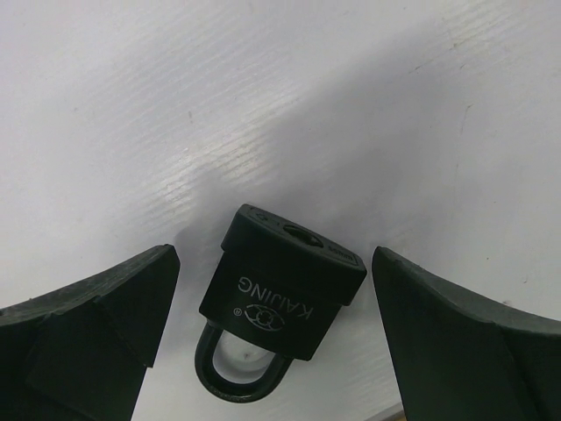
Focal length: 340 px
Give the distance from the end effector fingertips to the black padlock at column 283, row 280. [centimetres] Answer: roughly 2.1 centimetres
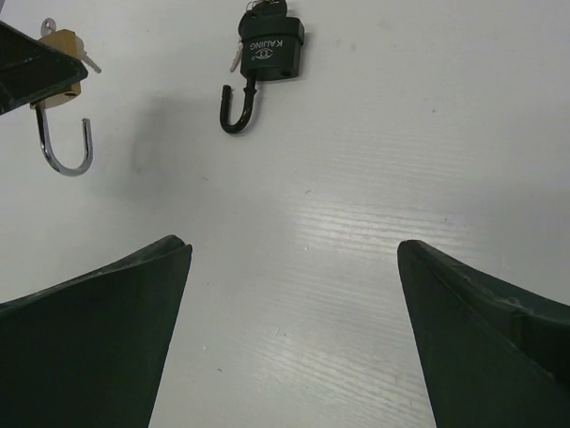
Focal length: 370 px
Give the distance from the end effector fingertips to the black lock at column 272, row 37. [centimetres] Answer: roughly 24.2 centimetres
